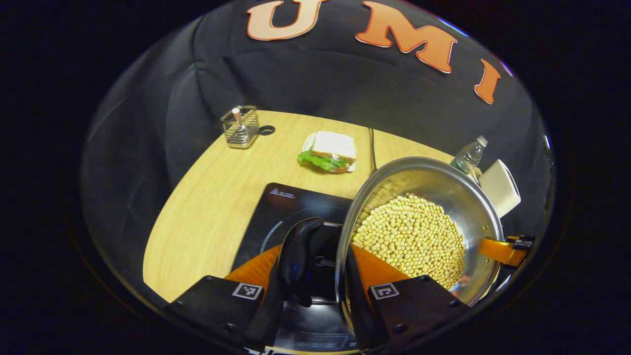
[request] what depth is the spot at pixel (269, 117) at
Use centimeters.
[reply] Depth: 47.5 centimeters.
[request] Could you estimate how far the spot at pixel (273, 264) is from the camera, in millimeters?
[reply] Depth: 104 millimeters.
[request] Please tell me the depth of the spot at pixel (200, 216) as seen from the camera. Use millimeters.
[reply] Estimated at 229 millimeters.
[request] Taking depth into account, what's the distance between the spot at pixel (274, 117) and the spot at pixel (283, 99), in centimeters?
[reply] That's roughly 11.0 centimeters.
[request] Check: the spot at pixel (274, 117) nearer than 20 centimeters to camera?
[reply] No
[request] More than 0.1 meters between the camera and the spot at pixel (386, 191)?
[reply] Yes
